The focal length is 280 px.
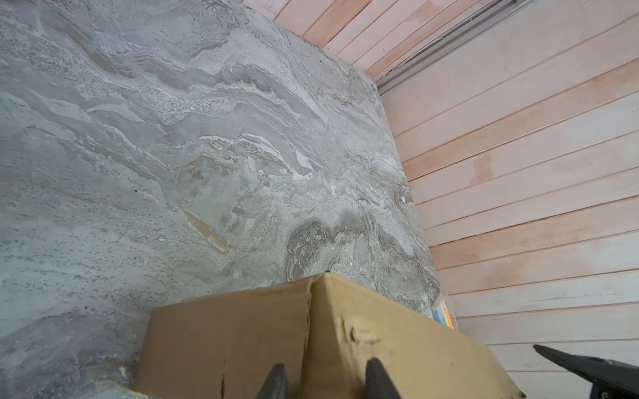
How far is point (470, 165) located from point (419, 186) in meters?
0.139

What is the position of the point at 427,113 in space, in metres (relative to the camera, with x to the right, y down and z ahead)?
(0.293, -0.214, 0.756)

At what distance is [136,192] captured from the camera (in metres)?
0.222

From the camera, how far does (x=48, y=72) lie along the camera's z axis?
0.670 ft

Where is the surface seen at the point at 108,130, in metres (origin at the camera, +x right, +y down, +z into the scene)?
(-0.162, -0.049, 0.221)

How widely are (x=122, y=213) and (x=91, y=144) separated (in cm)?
5.2

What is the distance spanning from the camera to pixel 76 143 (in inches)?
7.97

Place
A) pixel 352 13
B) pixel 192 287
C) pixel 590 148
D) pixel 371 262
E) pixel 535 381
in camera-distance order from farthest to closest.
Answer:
pixel 535 381
pixel 590 148
pixel 352 13
pixel 371 262
pixel 192 287

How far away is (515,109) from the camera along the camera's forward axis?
0.648 metres

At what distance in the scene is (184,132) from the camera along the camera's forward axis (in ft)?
0.890

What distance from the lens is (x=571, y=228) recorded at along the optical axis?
610 millimetres

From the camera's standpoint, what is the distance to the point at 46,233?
0.175 meters

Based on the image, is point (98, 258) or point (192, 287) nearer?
point (98, 258)

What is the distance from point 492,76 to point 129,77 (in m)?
0.731

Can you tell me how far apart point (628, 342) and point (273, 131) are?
85.3 cm

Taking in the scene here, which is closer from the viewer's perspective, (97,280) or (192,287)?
(97,280)

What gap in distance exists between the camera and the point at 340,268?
0.395 m

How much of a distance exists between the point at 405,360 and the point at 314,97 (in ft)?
1.416

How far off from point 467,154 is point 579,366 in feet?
1.940

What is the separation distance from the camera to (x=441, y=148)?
0.745 metres

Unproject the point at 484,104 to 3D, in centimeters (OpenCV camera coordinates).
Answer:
(40.4, -21.5, 68.0)

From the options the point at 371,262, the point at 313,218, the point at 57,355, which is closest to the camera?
the point at 57,355

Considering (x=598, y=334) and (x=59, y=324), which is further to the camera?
(x=598, y=334)
